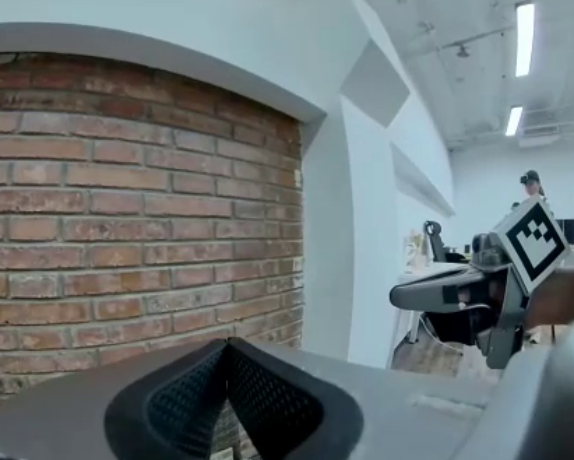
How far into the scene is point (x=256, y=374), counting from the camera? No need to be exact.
Roughly 8 cm
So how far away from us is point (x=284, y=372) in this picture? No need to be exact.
Roughly 7 cm
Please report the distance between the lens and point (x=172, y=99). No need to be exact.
Roughly 44 cm
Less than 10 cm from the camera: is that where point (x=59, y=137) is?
No
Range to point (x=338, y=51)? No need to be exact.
Roughly 68 cm
